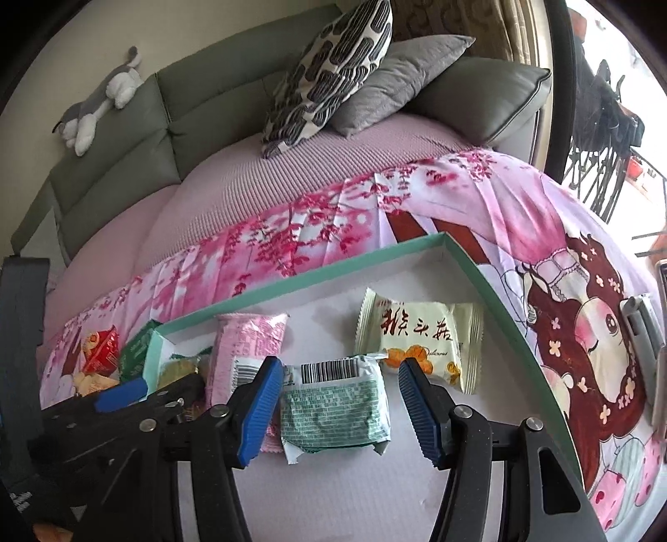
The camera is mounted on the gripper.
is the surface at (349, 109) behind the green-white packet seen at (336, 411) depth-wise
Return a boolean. True
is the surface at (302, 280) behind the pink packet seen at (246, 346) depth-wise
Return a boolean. True
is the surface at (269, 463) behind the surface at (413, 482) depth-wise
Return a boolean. True
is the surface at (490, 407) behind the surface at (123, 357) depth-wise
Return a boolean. False
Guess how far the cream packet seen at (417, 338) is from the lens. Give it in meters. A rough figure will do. Its depth is about 0.15 m.
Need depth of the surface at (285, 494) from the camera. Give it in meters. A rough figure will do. Estimated at 0.12 m.
